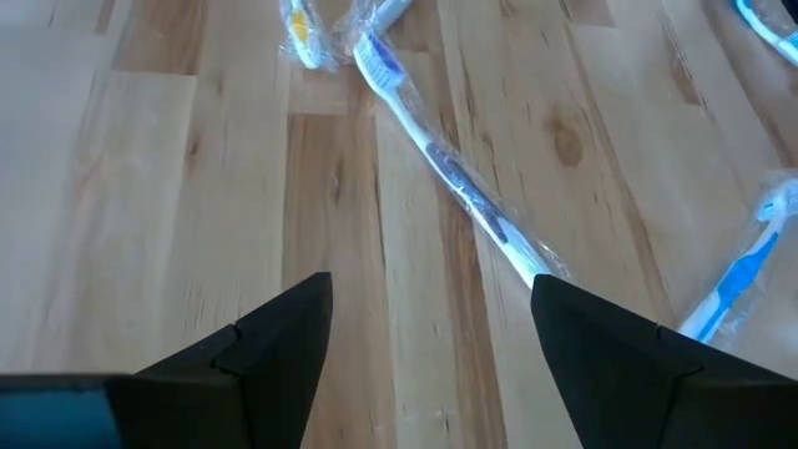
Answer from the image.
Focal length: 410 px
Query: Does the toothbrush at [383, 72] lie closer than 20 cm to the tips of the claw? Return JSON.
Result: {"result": true}
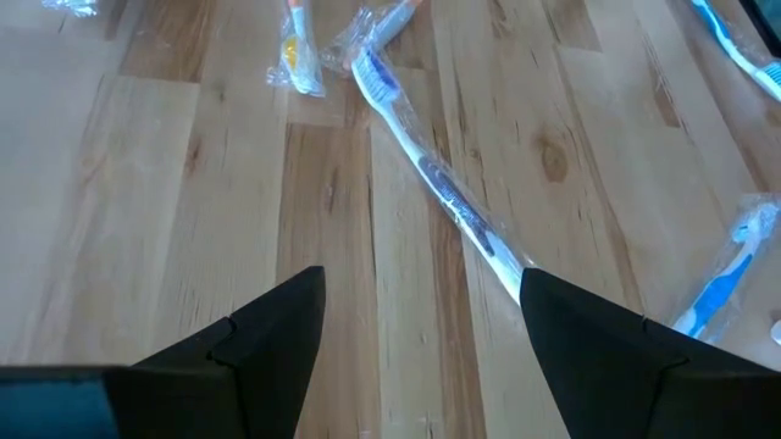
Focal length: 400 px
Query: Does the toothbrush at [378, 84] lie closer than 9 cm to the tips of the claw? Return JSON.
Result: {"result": false}
